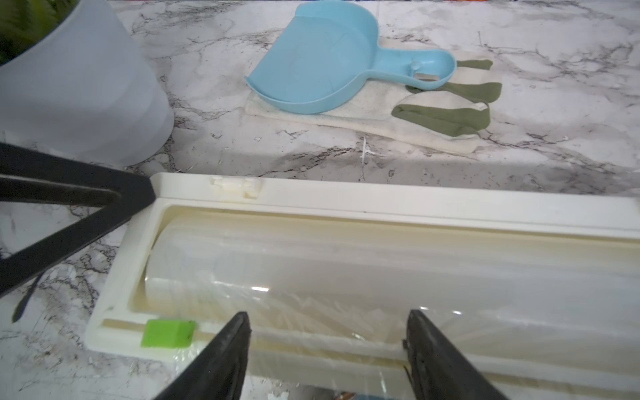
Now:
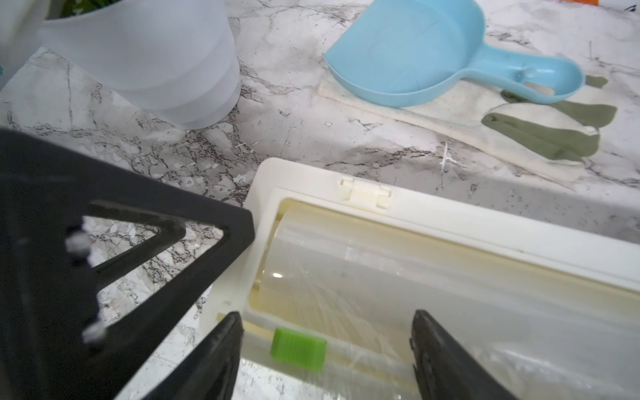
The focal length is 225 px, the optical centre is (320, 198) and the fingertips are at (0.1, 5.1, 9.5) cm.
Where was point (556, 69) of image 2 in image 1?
[436, 59]
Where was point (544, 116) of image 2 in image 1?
[443, 100]
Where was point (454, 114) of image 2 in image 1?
[367, 111]
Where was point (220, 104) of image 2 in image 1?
[150, 137]
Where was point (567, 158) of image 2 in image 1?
[466, 132]
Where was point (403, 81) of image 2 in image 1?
[320, 90]
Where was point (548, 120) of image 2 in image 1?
[446, 103]
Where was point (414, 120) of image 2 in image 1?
[332, 122]
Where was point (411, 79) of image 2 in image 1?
[327, 87]
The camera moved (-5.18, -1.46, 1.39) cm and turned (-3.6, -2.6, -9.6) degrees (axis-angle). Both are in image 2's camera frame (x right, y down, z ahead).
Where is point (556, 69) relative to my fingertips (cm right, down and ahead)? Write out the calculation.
In image 1: (436, 59)
Lens distortion: small
Corrected for the turn = (436, 59) rotated by (3.6, 2.6, 9.6) degrees = (479, 59)
Disparity in x = 479 - 556 = -77 px
Pixels from centre = 479 - 320 = 159 px
Depth = (focal length * move right - pixels from centre * move ahead) / disparity = (225 * (-5.18) - 159 * 1.39) / (-77) = (-1165.5 - 221.01) / (-77) = -1386.51 / (-77) = 18.0 cm
Right of the camera ~ 19.0 cm
Down from the camera ~ -9.7 cm
From the fingertips = (right, down, depth) - fingertips = (19.0, -9.7, 18.0) - (0.1, 5.1, 9.5) = (18.9, -14.8, 8.5) cm
Between the fingers? no
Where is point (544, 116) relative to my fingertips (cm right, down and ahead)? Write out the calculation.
In image 1: (443, 100)
Lens distortion: small
Corrected for the turn = (443, 100) rotated by (3.6, 2.6, 9.6) degrees = (477, 104)
Disparity in x = 477 - 544 = -67 px
Pixels from centre = 477 - 320 = 157 px
Depth = (focal length * move right - pixels from centre * move ahead) / disparity = (225 * (-5.18) - 157 * 1.39) / (-67) = (-1165.5 - 218.23) / (-67) = -1383.73 / (-67) = 20.7 cm
Right of the camera ~ 20.7 cm
Down from the camera ~ -7.1 cm
From the fingertips = (right, down, depth) - fingertips = (20.7, -7.1, 20.7) - (0.1, 5.1, 9.5) = (20.6, -12.2, 11.2) cm
Between the fingers? no
